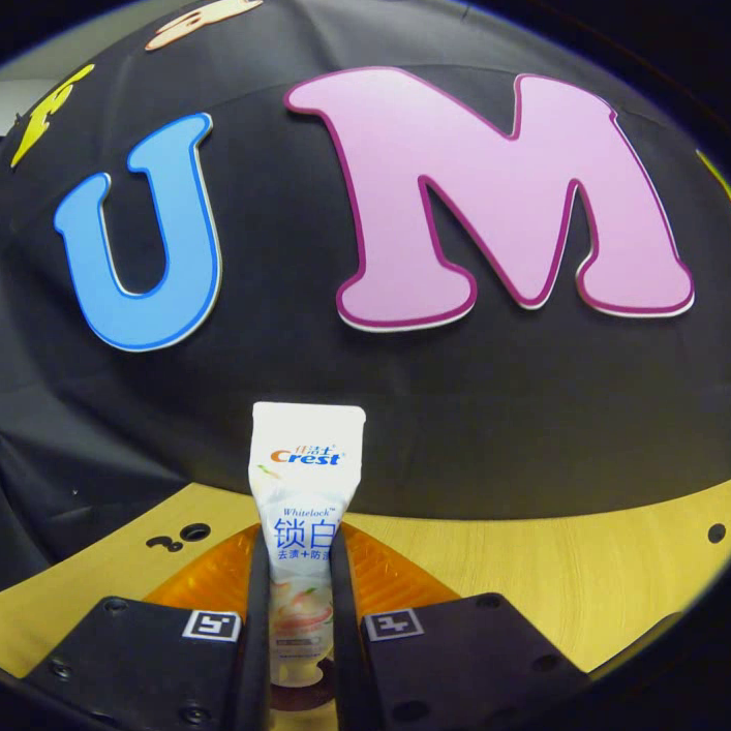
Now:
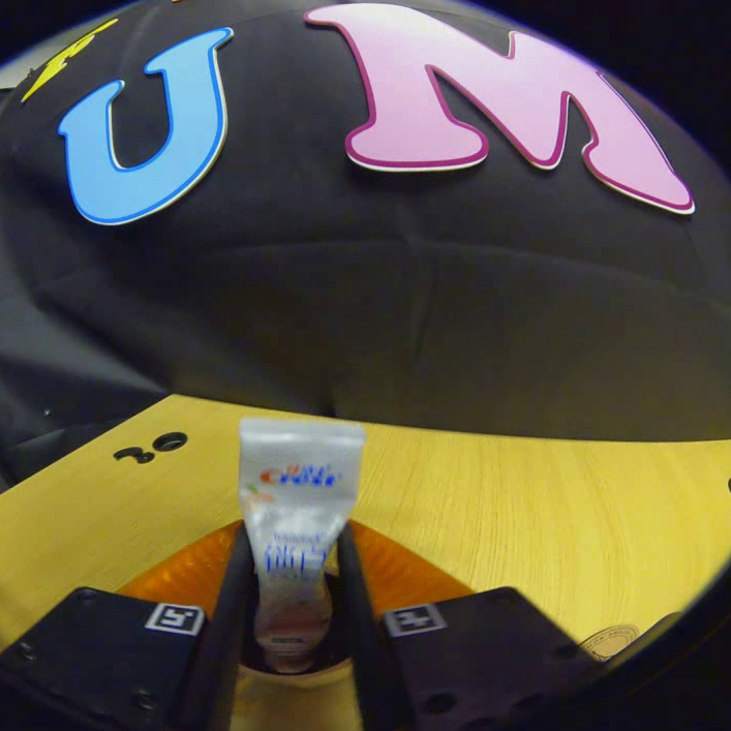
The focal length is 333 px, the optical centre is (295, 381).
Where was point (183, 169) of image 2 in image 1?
[185, 308]
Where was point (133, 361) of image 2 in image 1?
[152, 454]
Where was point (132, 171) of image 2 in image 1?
[137, 298]
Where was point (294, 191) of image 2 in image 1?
[291, 340]
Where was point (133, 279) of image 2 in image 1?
[150, 393]
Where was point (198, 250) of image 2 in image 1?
[208, 381]
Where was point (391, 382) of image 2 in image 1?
[385, 489]
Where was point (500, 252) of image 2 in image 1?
[481, 394]
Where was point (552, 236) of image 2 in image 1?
[533, 374]
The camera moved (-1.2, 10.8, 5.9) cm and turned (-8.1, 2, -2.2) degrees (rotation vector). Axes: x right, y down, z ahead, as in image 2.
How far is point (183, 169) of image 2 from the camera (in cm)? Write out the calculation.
Match in image 1: (185, 308)
Lens distortion: too large to triangulate
Depth ≈ 27.7 cm
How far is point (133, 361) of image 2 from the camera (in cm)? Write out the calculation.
Match in image 1: (152, 454)
Lens distortion: too large to triangulate
Depth ≈ 53.1 cm
